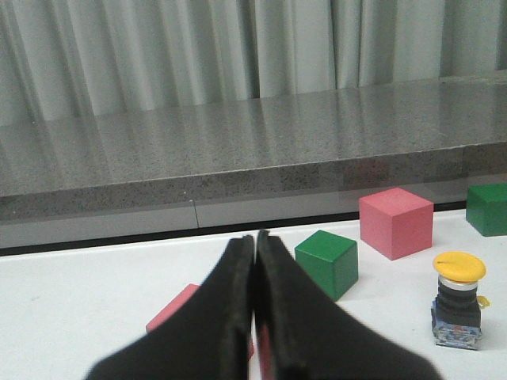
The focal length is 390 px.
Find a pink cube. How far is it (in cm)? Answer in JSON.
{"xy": [397, 217], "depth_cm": 44.0}
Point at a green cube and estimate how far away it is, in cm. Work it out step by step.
Pixel: (326, 255)
Opposite edges: (311, 236), (354, 282)
Size in pixels = √((354 − 311)² + (282 − 236)²) = 63 px
True size ≈ 6.7 cm
Depth = focal length × true size / size in pixels = 390 × 6.7 / 63 = 41.5 cm
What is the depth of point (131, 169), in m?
0.603
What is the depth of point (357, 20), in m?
1.041
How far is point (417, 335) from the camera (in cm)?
35.3
